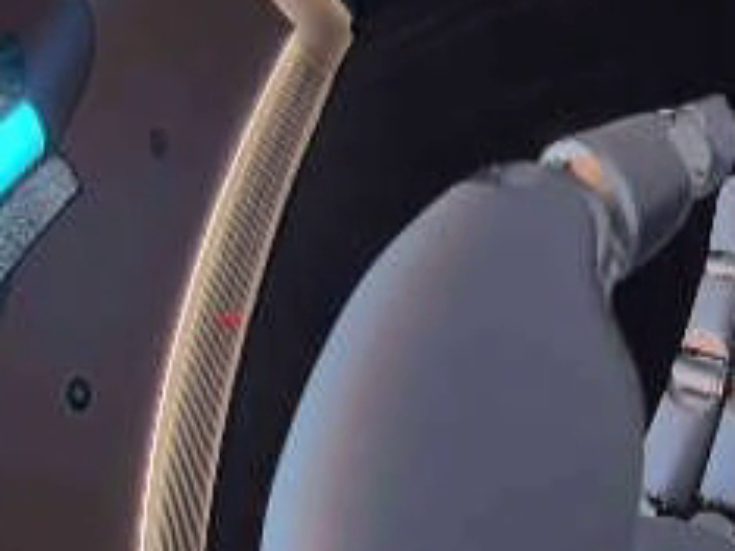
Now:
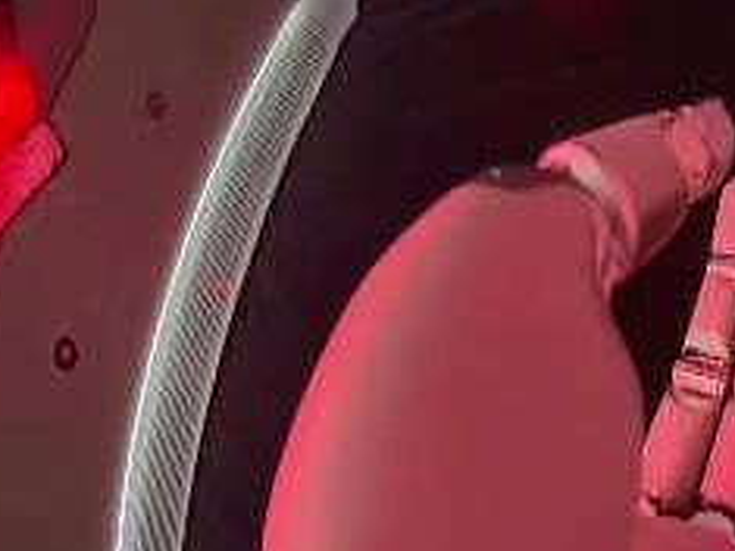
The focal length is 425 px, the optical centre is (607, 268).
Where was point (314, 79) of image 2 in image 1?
[312, 107]
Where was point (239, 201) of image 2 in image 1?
[243, 232]
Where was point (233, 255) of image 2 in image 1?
[239, 285]
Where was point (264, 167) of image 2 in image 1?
[267, 196]
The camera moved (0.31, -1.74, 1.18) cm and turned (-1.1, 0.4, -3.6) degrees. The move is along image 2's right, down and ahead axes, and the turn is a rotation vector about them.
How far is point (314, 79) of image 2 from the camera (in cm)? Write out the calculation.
Same point in image 1: (312, 107)
Lens distortion: too large to triangulate
Depth ≈ 126.3 cm
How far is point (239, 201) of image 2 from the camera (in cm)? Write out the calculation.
Same point in image 1: (243, 232)
Lens distortion: too large to triangulate
Depth ≈ 102.6 cm
